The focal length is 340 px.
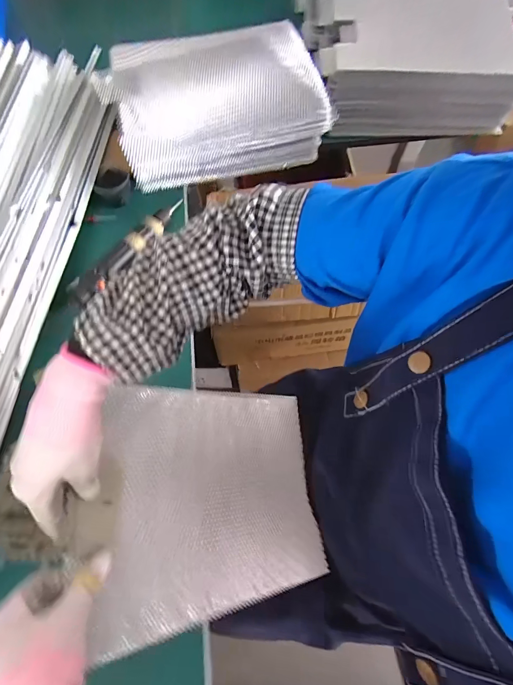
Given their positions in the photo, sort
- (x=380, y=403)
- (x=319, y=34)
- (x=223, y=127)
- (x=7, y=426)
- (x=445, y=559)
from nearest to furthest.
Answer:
(x=445, y=559), (x=380, y=403), (x=7, y=426), (x=223, y=127), (x=319, y=34)

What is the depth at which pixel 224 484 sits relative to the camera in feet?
1.585

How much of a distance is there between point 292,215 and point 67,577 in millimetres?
375

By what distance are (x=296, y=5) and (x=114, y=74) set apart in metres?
0.515

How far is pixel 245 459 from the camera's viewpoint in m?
0.509

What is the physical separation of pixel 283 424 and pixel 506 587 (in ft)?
1.220

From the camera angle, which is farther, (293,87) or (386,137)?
(386,137)

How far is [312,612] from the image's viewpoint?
17.82 inches

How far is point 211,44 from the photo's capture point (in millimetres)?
611

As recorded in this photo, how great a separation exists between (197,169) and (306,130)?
199mm

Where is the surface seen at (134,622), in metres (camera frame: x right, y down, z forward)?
(-0.119, 0.274, 0.337)

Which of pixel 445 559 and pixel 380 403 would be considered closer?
pixel 445 559

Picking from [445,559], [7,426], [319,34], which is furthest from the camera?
[319,34]

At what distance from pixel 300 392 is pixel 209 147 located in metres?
0.440

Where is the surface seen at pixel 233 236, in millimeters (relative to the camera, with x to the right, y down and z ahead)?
(-21, -97, 315)

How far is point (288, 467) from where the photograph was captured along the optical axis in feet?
1.734

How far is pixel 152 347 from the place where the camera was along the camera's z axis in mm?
298

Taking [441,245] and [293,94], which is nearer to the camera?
[441,245]

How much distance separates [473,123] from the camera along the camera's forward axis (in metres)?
0.622

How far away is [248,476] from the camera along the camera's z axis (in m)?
0.502

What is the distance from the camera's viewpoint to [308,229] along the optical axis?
291 millimetres

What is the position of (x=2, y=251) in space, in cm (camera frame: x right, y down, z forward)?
(-35.2, -12.6, 47.6)

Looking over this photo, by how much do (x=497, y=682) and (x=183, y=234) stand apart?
1.248 feet
